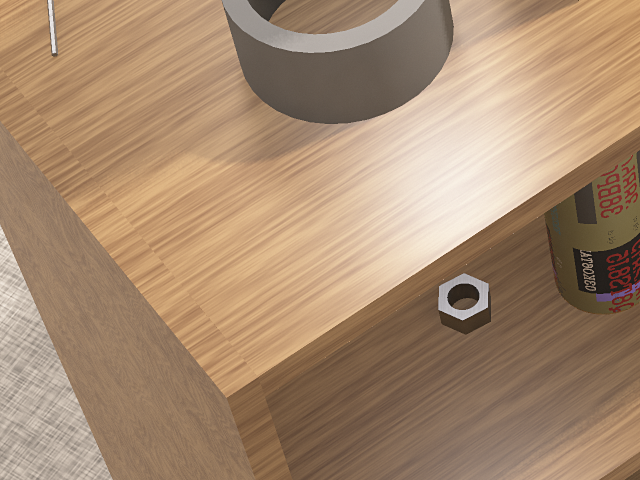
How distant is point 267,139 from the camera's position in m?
1.122

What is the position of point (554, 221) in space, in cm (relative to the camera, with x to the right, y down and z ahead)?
(11.6, -0.9, 128.2)

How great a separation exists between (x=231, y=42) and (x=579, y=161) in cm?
17.3

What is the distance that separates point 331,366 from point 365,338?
24mm

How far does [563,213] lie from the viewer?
49.91 inches

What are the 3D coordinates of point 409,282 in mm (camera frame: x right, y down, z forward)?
(37, 18, 1070)

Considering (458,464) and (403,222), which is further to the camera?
(458,464)

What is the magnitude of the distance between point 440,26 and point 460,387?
10.51 inches

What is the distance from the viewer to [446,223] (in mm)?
1080

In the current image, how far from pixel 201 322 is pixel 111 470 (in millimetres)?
480

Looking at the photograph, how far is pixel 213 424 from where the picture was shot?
43.79 inches

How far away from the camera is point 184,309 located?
1075mm

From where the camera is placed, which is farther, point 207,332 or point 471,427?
point 471,427

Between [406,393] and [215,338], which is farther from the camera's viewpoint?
[406,393]

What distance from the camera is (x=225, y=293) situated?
1.077m

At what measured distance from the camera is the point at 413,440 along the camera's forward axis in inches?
51.51

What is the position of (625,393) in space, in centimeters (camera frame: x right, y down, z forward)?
(15.3, 7.7, 130.4)

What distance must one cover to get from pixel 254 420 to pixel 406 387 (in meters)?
0.269

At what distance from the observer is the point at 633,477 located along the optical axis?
61.24 inches

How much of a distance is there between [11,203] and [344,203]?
9.31 inches

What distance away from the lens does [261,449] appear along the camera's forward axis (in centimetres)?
108.5
